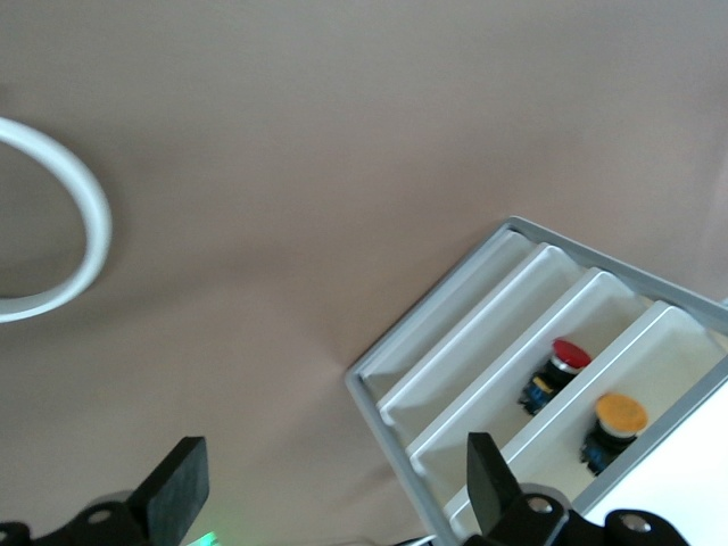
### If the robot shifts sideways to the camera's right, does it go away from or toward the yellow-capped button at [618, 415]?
toward

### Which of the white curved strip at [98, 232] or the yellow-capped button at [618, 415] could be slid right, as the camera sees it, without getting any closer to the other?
the yellow-capped button

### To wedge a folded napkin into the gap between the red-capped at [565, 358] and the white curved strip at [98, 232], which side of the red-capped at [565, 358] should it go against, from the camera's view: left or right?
left

